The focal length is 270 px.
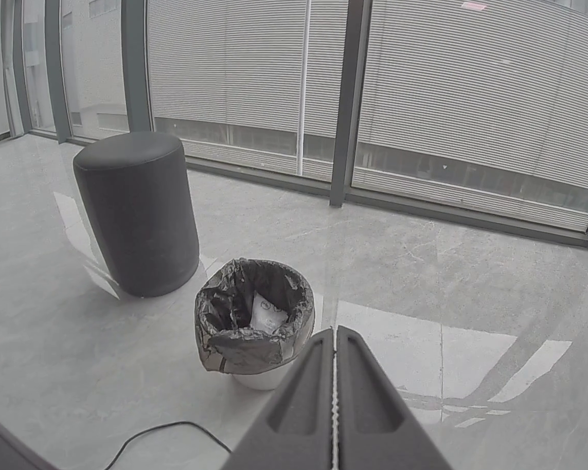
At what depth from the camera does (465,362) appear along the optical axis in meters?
0.602

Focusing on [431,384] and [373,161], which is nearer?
[431,384]

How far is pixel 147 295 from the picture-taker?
81.3 cm

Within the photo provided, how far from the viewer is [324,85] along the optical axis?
3.659 ft

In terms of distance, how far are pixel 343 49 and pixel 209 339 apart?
1.184 m

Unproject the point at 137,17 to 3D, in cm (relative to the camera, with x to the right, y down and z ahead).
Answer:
(-106.2, -130.9, 124.1)

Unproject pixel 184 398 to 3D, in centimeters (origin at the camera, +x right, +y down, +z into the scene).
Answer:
(-26.2, 38.8, 57.9)

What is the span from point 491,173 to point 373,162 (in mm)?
565

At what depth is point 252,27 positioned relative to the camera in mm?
1087

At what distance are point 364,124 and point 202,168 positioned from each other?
3.358ft

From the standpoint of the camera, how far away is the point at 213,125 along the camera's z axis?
148.8 cm

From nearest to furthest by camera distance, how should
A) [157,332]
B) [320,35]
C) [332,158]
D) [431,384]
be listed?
1. [431,384]
2. [157,332]
3. [320,35]
4. [332,158]

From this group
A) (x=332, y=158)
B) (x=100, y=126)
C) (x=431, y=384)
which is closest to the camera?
(x=431, y=384)

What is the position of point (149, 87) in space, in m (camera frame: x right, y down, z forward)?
(-1.006, -0.944, 1.537)

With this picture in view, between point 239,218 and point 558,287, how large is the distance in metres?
1.359

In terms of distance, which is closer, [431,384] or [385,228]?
[431,384]

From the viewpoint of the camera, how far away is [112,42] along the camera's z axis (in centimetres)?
148.2

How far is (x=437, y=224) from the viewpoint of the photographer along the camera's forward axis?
1.134 metres

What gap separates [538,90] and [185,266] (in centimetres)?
151.5

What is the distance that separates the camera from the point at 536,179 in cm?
91.0

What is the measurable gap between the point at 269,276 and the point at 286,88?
990 mm

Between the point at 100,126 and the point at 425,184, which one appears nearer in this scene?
the point at 425,184

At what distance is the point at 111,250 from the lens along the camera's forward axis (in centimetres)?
71.8
